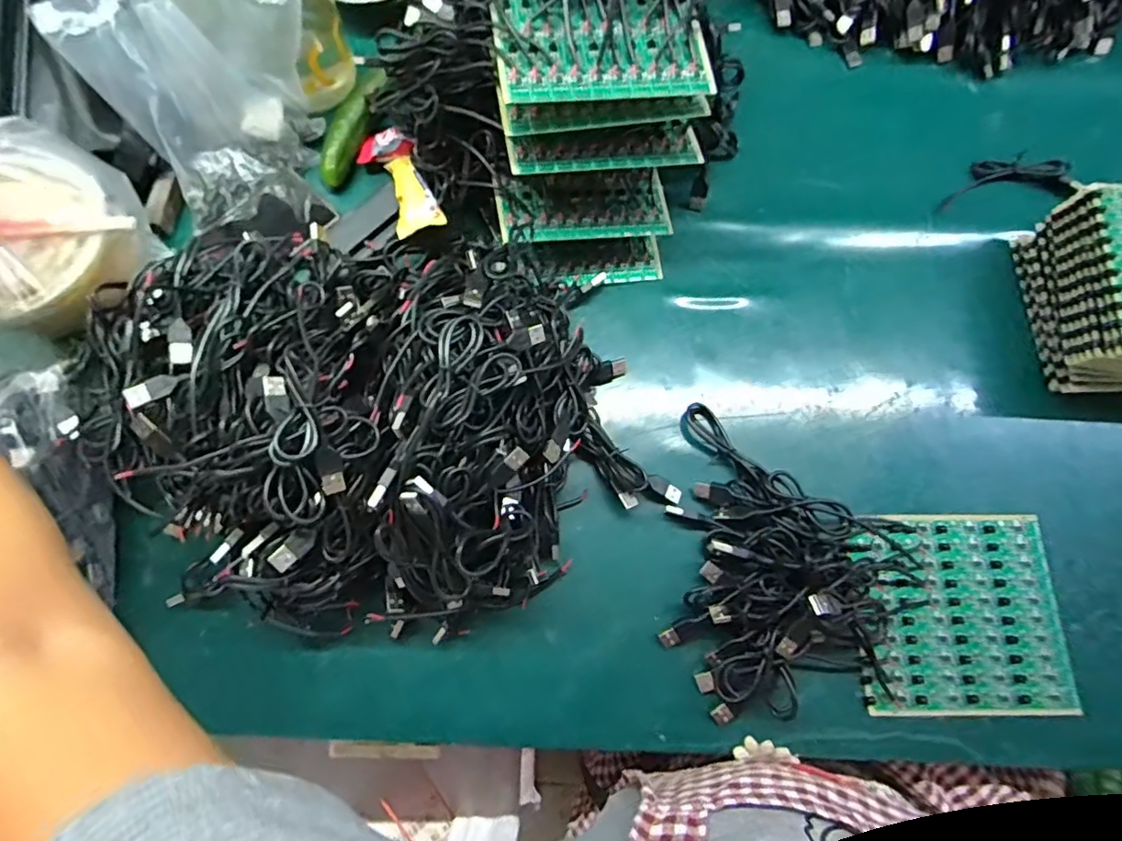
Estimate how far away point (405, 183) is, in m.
0.500
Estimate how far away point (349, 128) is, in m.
0.524
